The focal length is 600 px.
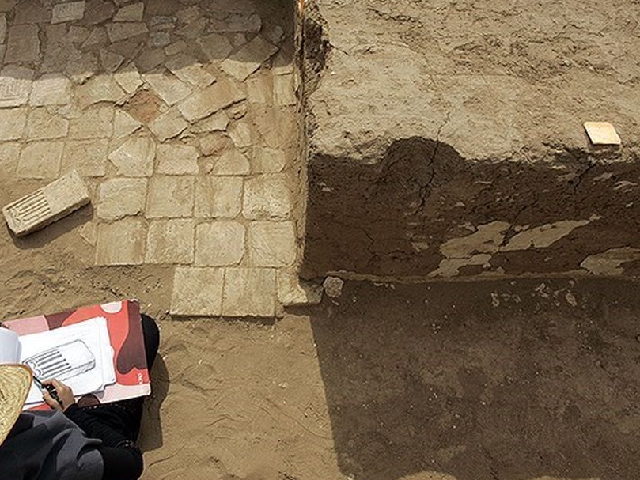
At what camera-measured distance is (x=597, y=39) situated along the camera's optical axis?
3103mm

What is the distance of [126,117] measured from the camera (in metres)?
4.31

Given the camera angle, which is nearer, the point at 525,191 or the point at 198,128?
the point at 525,191

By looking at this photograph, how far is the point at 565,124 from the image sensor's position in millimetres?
2841

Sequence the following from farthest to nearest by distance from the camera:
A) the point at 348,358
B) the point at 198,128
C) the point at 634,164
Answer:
the point at 198,128 → the point at 348,358 → the point at 634,164

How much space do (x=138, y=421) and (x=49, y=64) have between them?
298 cm

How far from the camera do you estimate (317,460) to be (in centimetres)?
321

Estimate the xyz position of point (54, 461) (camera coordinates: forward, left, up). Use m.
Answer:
(2.41, 1.11, -0.93)

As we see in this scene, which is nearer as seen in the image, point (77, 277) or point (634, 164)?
point (634, 164)

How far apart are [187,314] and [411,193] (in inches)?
61.2

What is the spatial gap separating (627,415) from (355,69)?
240cm

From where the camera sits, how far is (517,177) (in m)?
2.86

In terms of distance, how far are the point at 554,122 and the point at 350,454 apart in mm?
1957

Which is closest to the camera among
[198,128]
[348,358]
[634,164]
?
[634,164]

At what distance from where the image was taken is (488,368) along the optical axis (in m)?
3.52

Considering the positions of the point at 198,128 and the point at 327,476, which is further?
the point at 198,128

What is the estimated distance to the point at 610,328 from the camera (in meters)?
3.69

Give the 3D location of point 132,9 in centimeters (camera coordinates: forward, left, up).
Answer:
(484, 157, 193)

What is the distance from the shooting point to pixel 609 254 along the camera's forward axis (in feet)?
11.7

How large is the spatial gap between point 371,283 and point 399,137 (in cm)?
123

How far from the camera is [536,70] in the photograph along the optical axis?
298 cm

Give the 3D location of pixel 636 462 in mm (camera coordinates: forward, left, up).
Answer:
(3331, -1661, -1176)

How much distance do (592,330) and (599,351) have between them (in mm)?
124
